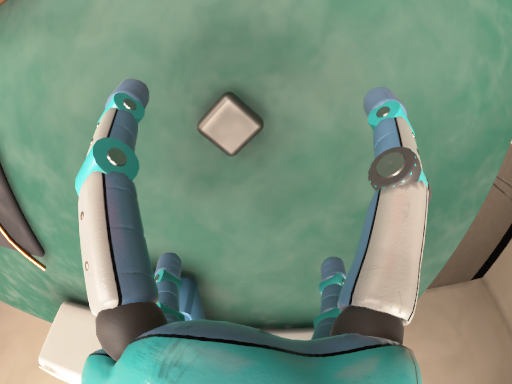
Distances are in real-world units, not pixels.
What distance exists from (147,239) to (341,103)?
210 millimetres

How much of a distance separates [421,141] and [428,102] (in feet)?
0.108

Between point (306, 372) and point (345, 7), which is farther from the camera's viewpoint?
point (345, 7)

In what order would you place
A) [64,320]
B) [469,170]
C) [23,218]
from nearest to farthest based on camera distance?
[469,170] < [23,218] < [64,320]

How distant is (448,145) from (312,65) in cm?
13.8

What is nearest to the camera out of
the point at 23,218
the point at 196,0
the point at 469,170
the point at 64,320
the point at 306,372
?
the point at 306,372

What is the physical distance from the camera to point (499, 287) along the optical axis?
4.655 feet

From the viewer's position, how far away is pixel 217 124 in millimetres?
156

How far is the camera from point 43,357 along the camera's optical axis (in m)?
0.225

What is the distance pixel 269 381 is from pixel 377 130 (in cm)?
7.6

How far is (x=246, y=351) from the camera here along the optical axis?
2.9 centimetres

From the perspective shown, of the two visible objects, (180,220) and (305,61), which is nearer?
(305,61)

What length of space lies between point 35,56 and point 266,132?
0.197 metres

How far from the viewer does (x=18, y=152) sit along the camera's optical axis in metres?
0.175

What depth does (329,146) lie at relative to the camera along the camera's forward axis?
0.179 m

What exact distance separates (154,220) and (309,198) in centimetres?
13.8

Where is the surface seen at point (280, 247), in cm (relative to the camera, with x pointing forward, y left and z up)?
(23.8, -2.3, -5.2)

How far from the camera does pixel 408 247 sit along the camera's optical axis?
1.84 inches

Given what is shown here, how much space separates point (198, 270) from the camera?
26.0 cm

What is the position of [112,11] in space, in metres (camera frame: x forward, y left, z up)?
(0.120, 0.094, 0.118)

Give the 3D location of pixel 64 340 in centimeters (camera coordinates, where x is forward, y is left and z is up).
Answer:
(25.8, 28.2, -21.8)

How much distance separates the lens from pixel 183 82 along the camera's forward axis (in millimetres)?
152

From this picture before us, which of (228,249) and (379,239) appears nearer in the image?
(379,239)
